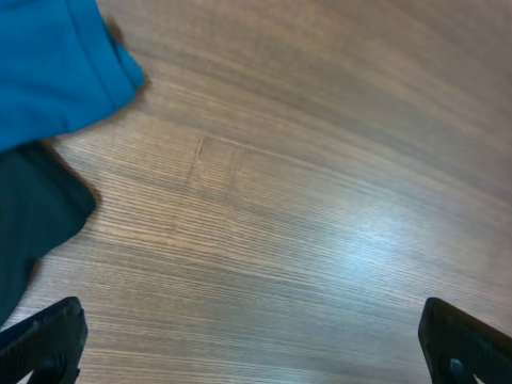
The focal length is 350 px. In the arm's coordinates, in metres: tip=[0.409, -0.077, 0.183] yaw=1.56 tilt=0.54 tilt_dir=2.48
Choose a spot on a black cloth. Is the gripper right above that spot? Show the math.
Black cloth: pixel (14, 207)
Going straight down, the gripper lands at: (171, 225)
Gap right in the image ≈ -0.103 m
Gap up in the image ≈ 0.018 m
Image right, in the arm's axes = (cos(yaw), sin(yaw)) = (cos(1.56), sin(1.56)) = (0.011, 1.000)
Image up, in the arm's axes = (-sin(yaw), cos(yaw)) = (-1.000, 0.011)
Move = gap right × image right + gap up × image up = -0.103 × (0.011, 1.000) + 0.018 × (-1.000, 0.011) = (-0.019, -0.103) m
New position = tip + move = (0.409, -0.077) + (-0.019, -0.103) = (0.390, -0.180) m
Length of the move = √((-0.019)² + (-0.103)²) = 0.105 m
Lined up (within 0.02 m)? 0.105 ≥ 0.02, so no
